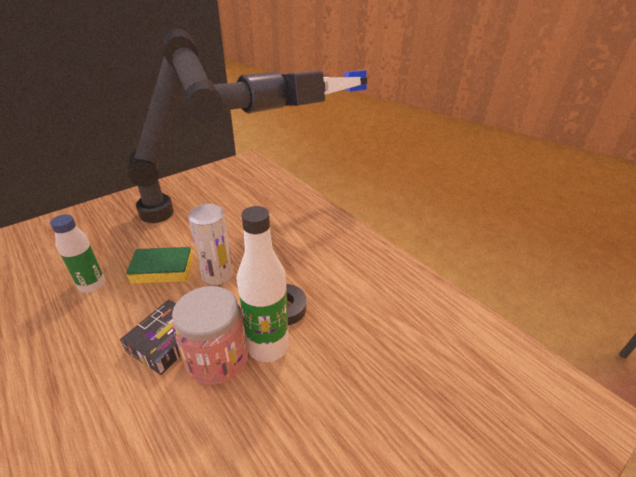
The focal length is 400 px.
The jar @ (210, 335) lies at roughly 460 mm from the camera.
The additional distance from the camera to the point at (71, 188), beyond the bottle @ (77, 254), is 353 mm.
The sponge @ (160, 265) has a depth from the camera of 659 mm.
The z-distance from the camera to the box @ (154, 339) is 541 mm.
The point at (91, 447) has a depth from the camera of 457 mm.
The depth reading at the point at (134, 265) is 658 mm.
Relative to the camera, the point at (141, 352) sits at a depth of 525 mm.
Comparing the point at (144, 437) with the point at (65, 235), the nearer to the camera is the point at (144, 437).
